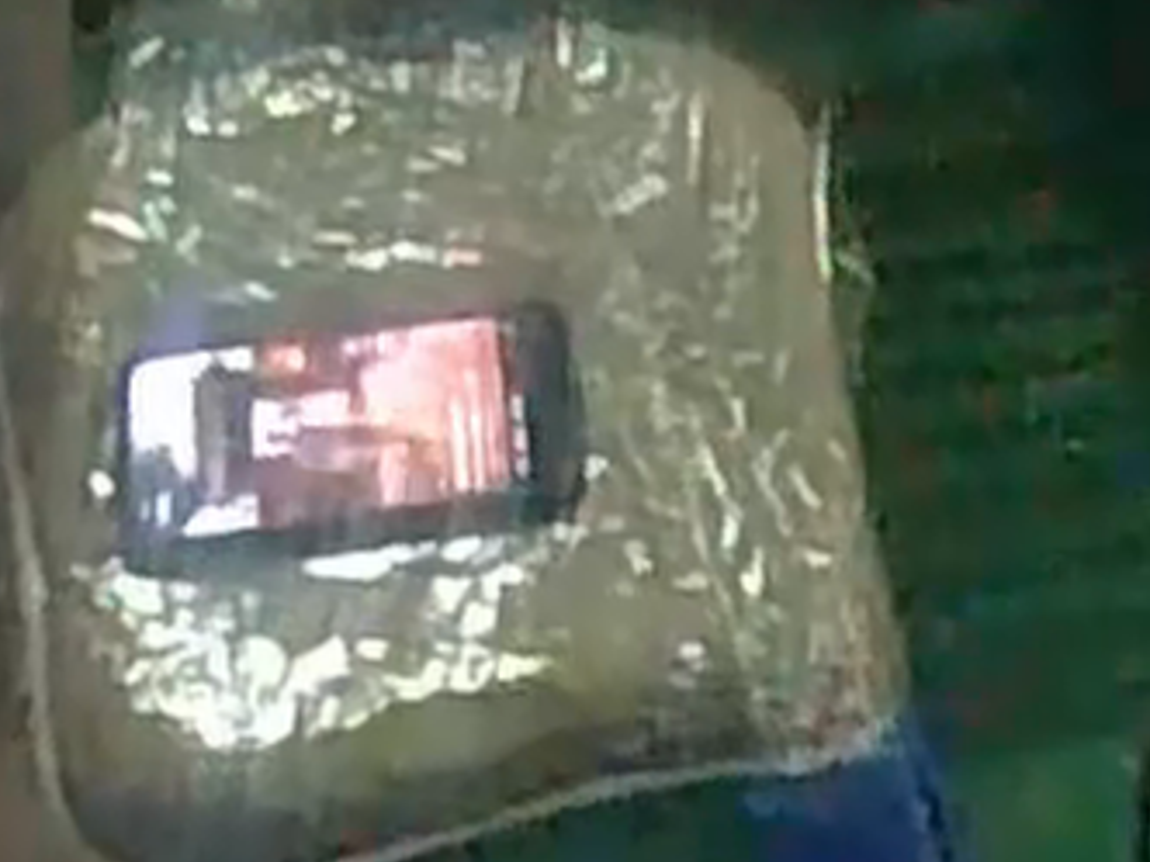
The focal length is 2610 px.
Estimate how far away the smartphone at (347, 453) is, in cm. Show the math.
Opposite edges: (111, 471), (580, 421)
True size across the line of sight ≈ 16.8 cm
Size in pixels = √((580 − 111)² + (471 − 421)²) = 472 px
Depth = focal length × true size ÷ size in pixels = 2610 × 16.8 ÷ 472 = 92.9 cm
